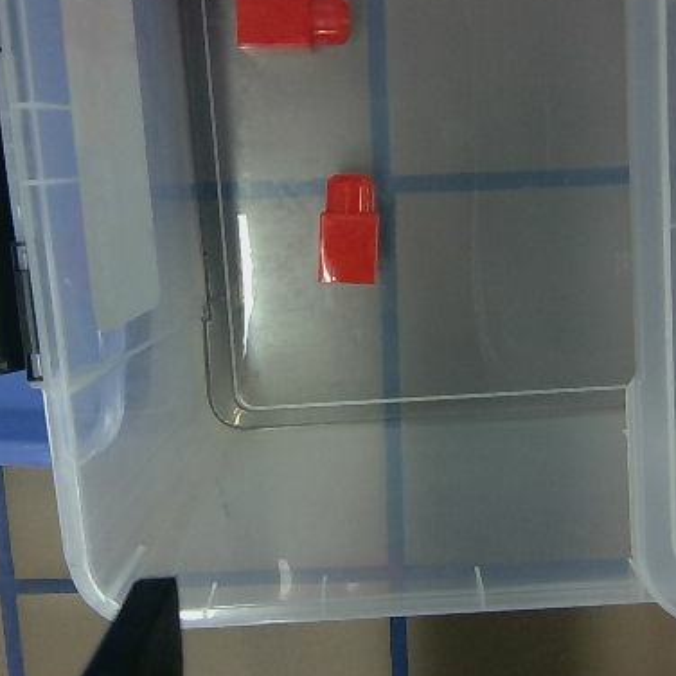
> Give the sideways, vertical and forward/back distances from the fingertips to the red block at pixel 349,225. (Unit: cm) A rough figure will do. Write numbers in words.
Left: two centimetres, then up: six centimetres, then forward: twenty-nine centimetres
